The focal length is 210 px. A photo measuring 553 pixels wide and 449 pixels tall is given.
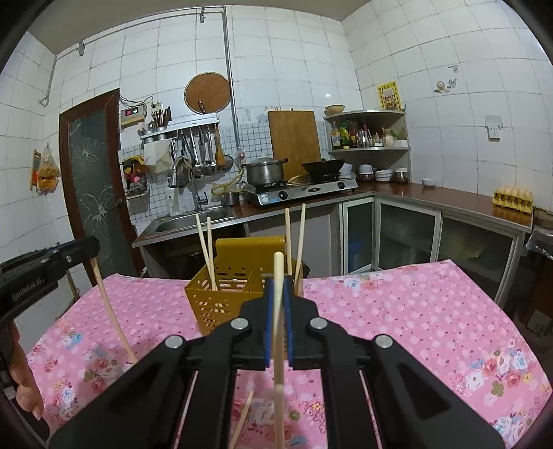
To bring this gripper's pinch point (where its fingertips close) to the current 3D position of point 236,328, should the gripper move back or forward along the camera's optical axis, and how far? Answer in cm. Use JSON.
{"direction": "back", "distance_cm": 5.3}

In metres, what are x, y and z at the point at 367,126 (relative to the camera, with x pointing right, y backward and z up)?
(0.815, -1.637, 0.902)

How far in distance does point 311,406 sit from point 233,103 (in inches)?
69.08

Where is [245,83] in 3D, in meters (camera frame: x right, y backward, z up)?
(-0.257, -1.431, 1.165)

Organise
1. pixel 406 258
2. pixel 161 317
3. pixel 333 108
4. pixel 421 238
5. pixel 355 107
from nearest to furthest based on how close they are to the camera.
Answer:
pixel 161 317
pixel 421 238
pixel 406 258
pixel 333 108
pixel 355 107

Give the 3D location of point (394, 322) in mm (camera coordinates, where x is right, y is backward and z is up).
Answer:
(201, -298, -164)

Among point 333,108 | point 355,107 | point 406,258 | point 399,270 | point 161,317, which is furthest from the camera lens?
point 355,107

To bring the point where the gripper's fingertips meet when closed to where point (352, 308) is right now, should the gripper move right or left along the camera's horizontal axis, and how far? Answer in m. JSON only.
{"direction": "right", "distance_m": 0.140}

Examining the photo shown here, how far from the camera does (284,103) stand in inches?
62.47

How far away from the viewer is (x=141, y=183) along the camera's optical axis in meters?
1.251

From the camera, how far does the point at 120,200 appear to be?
1315 millimetres

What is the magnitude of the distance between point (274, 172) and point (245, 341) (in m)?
1.298

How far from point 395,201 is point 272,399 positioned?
1.305 metres

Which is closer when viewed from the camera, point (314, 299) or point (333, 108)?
point (314, 299)

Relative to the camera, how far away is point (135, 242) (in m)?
0.921

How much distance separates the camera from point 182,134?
1313 mm

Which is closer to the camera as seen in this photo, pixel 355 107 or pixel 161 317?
pixel 161 317

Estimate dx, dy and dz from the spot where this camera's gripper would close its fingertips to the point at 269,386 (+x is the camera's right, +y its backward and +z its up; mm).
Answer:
(-12, -97, -178)

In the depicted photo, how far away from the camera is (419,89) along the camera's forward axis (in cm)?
118.1

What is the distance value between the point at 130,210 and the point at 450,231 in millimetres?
2135

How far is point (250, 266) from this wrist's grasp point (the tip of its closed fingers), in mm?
193

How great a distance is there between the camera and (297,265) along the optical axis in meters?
0.294

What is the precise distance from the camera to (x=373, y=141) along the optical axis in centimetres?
156.8

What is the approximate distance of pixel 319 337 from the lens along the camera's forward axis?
2.94 inches

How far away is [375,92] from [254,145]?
1.337 m

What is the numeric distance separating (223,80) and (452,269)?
1.786 metres

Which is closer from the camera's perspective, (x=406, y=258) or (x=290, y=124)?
(x=406, y=258)
